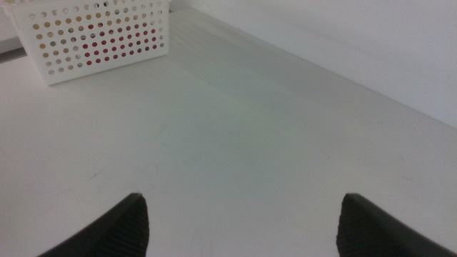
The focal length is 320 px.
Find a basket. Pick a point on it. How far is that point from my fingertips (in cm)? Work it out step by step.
Where the fingertips would meet: pixel (246, 214), depth ≈ 11.9 cm
Basket: pixel (86, 36), depth ≈ 54.6 cm
Forward = object depth - fingertip depth = 54.6 - 11.9 = 42.7 cm
Right of the fingertips ≈ -24.5 cm
Down from the fingertips ≈ -18.5 cm
Total distance = √(forward² + right² + down²) = √(42.7² + (-24.5)² + (-18.5)²) = 52.6 cm
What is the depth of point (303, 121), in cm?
51.7
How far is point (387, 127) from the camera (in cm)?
51.0
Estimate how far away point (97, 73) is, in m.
0.610
